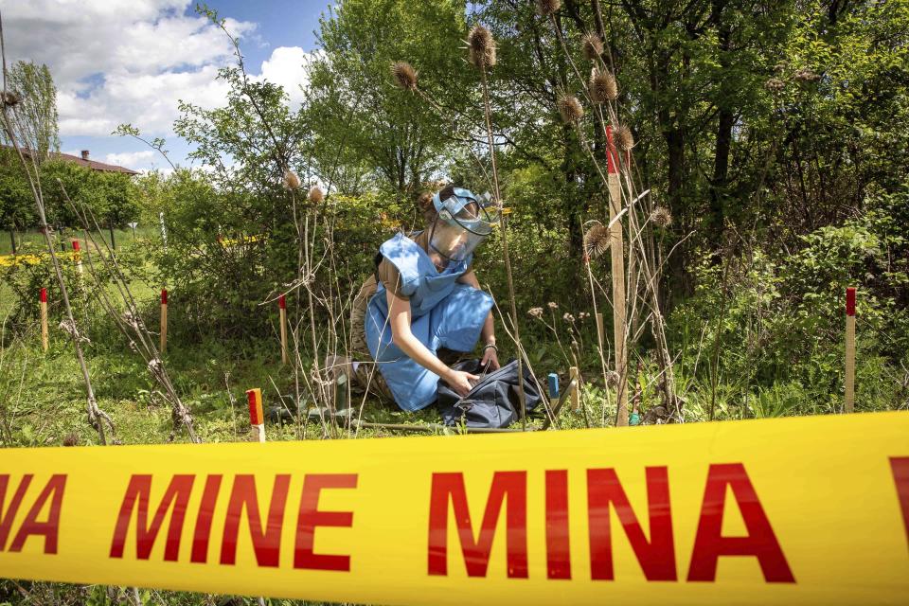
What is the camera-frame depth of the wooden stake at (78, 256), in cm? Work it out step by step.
Edge pixels: (76, 238), (79, 275)
Physical size across the view ~ 36.1 cm
Size in the image = sqrt((79 - 76)**2 + (275 - 238)**2) = 37 px
Focal length ~ 610 px
Distance = focal length * physical size / size in the image = 610 * 36.1 / 37 = 595.2 cm
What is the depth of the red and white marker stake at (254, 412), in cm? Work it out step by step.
Edge pixels: (253, 388), (260, 442)
Physical size across the view ~ 15.0 cm
Size in the image = sqrt((260 - 253)**2 + (442 - 388)**2) = 54 px
Distance = focal length * physical size / size in the image = 610 * 15.0 / 54 = 169.4 cm
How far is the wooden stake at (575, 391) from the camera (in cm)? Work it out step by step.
Edge pixels: (573, 366), (575, 410)
Physical size across the view ~ 18.1 cm
Size in the image = sqrt((575 - 573)**2 + (410 - 366)**2) = 44 px
Distance = focal length * physical size / size in the image = 610 * 18.1 / 44 = 250.9 cm
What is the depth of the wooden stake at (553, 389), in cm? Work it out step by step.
Edge pixels: (552, 372), (555, 402)
Physical size across the view ~ 15.0 cm
Size in the image = sqrt((555 - 552)**2 + (402 - 372)**2) = 30 px
Distance = focal length * physical size / size in the image = 610 * 15.0 / 30 = 305.0 cm
